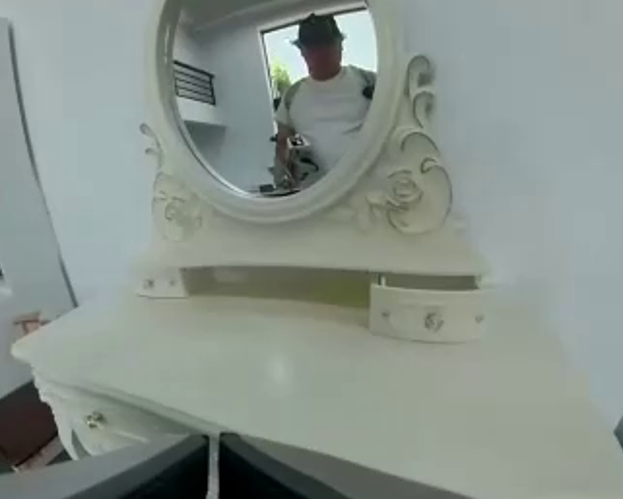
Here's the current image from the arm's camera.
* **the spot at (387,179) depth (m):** 0.543
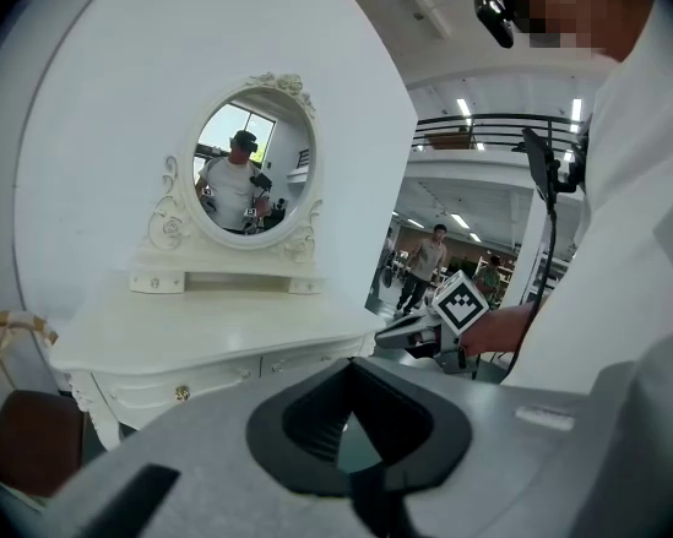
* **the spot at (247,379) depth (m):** 0.417
